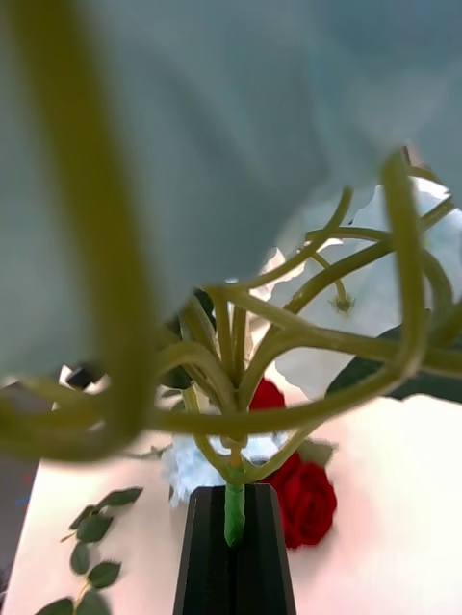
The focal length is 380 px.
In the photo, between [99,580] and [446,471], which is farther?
[99,580]

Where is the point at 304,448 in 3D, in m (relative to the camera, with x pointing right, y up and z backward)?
(0.083, -0.148, -0.400)

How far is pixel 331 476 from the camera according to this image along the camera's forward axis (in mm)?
426

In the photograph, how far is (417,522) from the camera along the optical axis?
0.35 metres

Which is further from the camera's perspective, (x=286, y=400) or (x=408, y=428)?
(x=286, y=400)

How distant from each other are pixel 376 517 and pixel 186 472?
0.642ft

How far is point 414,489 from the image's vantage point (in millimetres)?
378

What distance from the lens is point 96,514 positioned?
0.51 metres

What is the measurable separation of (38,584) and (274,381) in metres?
0.41

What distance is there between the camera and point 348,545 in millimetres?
365

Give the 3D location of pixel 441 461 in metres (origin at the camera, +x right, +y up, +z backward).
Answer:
(0.222, -0.158, -0.387)

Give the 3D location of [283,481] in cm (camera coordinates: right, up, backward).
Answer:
(5.7, -17.3, -37.5)

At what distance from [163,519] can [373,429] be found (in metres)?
0.29

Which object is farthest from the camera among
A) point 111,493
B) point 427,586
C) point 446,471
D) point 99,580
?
point 111,493

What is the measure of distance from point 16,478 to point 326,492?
2087 millimetres

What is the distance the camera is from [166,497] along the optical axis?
505 millimetres

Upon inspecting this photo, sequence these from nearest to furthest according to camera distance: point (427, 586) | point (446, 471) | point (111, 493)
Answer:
1. point (427, 586)
2. point (446, 471)
3. point (111, 493)

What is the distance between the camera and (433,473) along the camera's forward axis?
1.250ft

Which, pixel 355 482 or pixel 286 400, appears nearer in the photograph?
pixel 355 482

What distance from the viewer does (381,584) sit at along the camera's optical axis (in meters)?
0.33

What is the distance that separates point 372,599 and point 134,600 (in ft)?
0.84

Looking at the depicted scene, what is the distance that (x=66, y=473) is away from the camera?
2.069ft

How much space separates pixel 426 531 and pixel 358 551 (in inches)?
2.57
